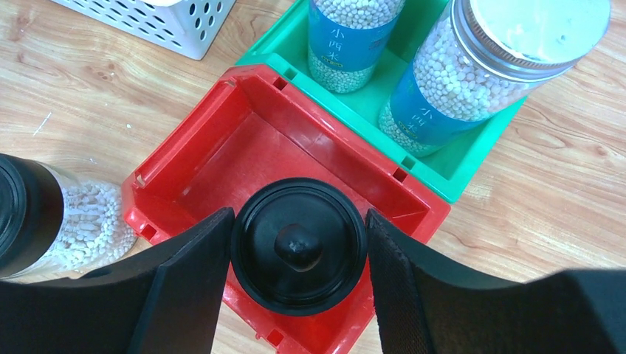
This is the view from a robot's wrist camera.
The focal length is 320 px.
how much to nudge the hand left or right for the white basket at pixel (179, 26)
Use meters. Roughly is fine. Return JSON. Use signs: + is right.
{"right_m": -0.09}

How much more forward travel do the fingers need to be level with the white basket? Use meters. Roughly is fine. Return JSON.
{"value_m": 0.14}

